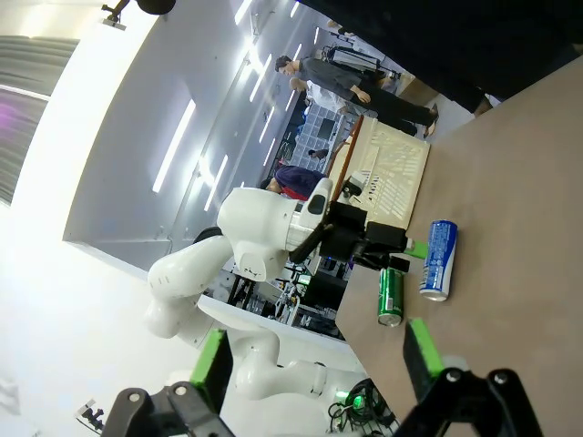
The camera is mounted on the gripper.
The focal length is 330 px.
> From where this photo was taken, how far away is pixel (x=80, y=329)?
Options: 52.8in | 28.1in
52.8in
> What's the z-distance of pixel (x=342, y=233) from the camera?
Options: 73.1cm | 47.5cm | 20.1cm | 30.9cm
47.5cm
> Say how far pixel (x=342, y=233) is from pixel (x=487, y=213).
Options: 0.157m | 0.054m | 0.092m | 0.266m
0.266m
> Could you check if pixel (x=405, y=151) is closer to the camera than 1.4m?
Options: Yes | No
Yes
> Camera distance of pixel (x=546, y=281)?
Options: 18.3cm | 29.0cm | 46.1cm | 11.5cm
29.0cm
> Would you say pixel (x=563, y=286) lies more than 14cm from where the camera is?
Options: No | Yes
Yes
